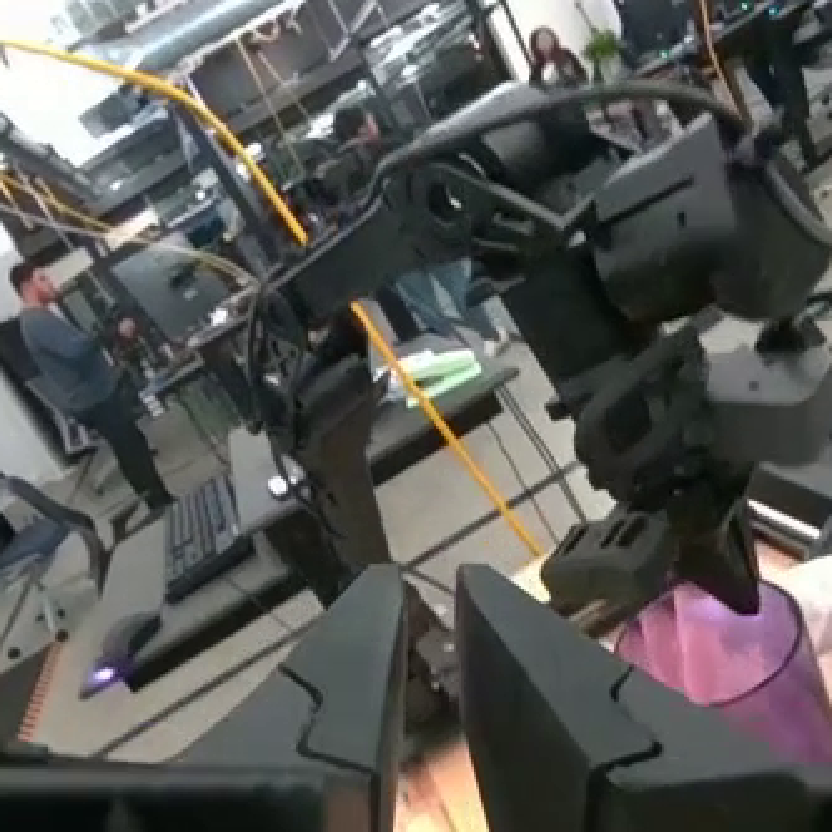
Along the approach direction, how far is the purple tumbler located at (733, 660) past the fingertips?
~10.7 inches
The purple tumbler located at (733, 660) sideways from the fingers: how far?
7.4 inches right
Please tell me how far I should go up or down in the end effector's frame to center on the purple tumbler located at (733, 660).
7.8 inches down
